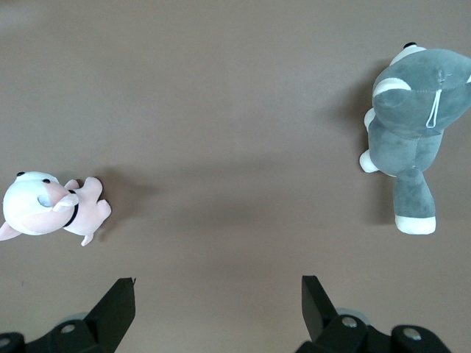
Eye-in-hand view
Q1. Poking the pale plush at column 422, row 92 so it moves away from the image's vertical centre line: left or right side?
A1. left

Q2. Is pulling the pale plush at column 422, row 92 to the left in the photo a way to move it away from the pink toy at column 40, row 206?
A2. no

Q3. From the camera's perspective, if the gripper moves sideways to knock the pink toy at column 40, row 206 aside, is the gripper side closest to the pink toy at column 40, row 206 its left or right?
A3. left

